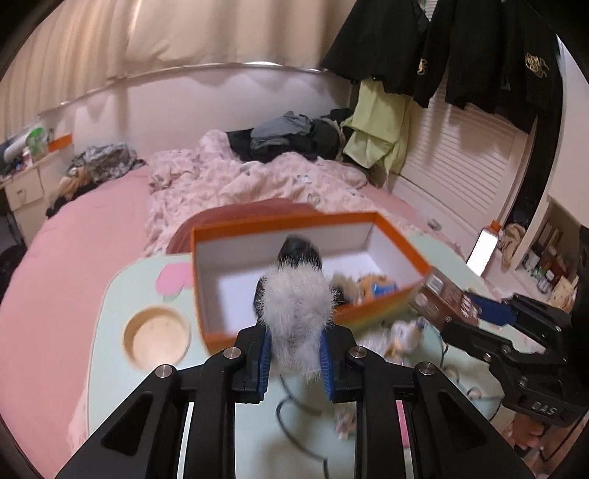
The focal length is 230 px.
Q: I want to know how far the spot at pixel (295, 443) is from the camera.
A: About 131 mm.
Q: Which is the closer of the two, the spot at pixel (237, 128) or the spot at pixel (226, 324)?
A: The spot at pixel (226, 324).
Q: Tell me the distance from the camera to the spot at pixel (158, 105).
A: About 896 mm.
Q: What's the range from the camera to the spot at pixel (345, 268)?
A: About 291 mm.
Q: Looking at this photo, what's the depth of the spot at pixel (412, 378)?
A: About 62 mm.
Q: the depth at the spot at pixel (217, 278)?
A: About 245 mm.
